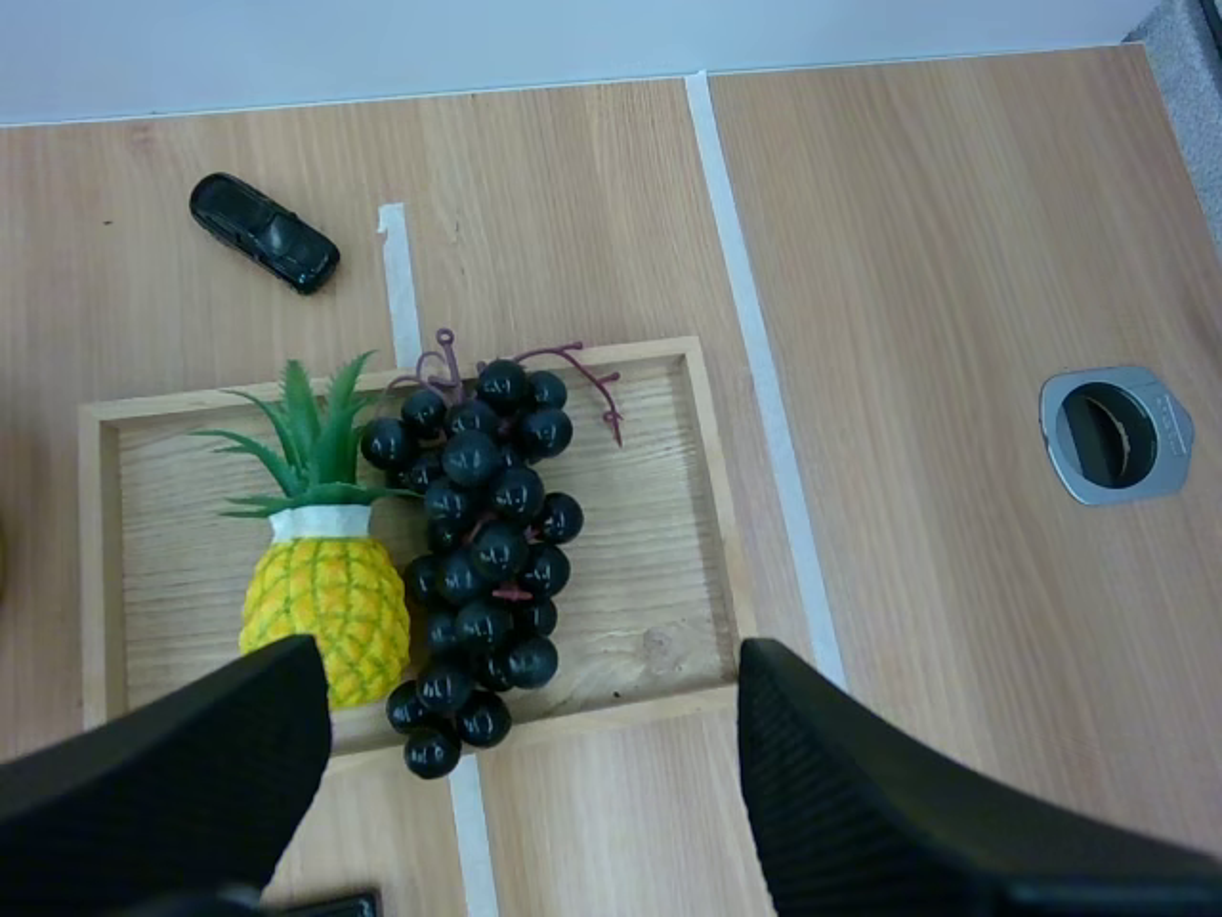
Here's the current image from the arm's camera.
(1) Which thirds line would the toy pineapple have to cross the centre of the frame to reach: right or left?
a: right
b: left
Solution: a
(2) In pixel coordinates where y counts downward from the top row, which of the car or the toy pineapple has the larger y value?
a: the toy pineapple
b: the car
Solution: a
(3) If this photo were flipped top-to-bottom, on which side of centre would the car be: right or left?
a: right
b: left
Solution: b
